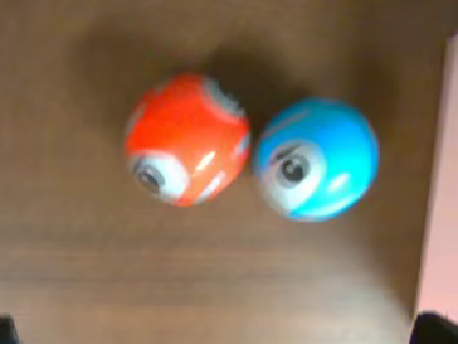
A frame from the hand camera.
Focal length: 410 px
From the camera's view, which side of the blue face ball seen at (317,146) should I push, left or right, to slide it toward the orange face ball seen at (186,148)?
Right
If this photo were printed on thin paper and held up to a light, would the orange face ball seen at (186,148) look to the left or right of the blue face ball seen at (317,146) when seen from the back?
Right
